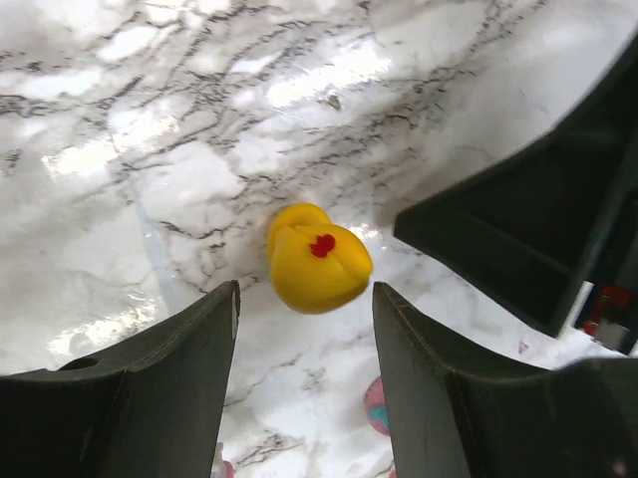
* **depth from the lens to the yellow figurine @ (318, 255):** 5.4 inches
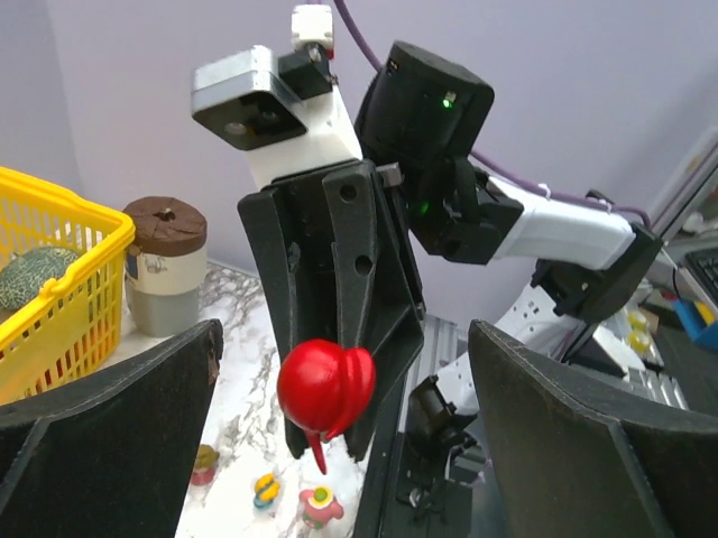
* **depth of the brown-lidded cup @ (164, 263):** 24.4 inches
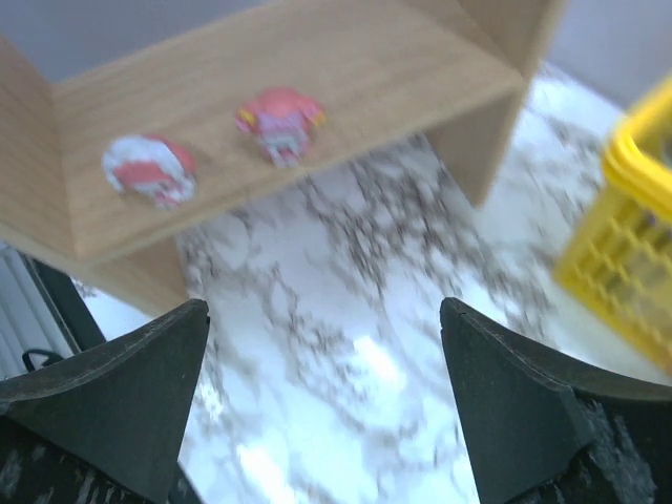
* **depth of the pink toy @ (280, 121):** 10.6 inches
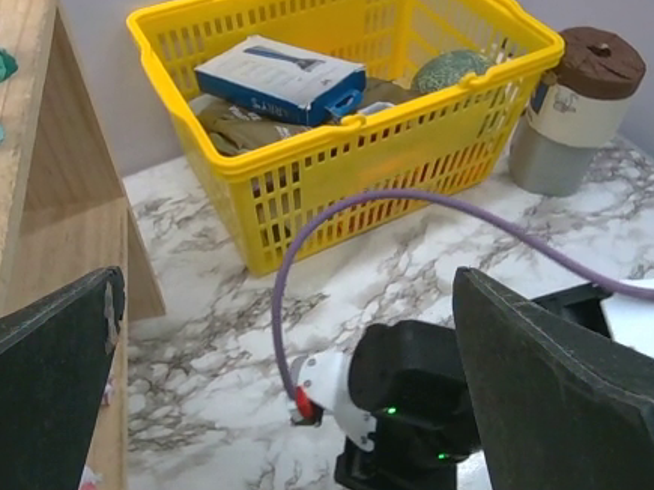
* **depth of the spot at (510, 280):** 30.2 inches
